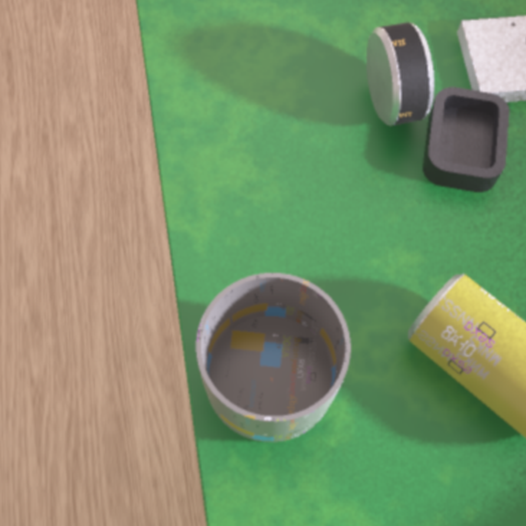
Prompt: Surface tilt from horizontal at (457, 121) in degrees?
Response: about 0 degrees

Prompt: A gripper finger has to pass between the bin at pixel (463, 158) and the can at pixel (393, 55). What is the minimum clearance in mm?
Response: about 6 mm

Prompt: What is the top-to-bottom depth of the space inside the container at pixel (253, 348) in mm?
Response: about 77 mm

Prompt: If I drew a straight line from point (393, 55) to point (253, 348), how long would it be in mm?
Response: about 264 mm

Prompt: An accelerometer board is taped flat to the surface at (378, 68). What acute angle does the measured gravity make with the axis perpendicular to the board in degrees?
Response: about 90 degrees

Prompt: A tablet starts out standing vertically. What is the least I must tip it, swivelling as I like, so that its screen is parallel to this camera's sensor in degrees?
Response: about 67 degrees

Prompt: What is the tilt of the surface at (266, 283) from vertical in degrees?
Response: about 2 degrees

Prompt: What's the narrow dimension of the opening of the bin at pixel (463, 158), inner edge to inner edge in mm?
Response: about 48 mm

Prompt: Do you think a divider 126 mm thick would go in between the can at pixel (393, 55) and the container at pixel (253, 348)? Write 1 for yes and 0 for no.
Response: 1

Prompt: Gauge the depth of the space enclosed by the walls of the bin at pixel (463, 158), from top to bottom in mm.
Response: about 18 mm

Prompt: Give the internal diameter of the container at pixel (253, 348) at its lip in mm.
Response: about 100 mm

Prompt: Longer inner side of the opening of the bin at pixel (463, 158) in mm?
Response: about 70 mm

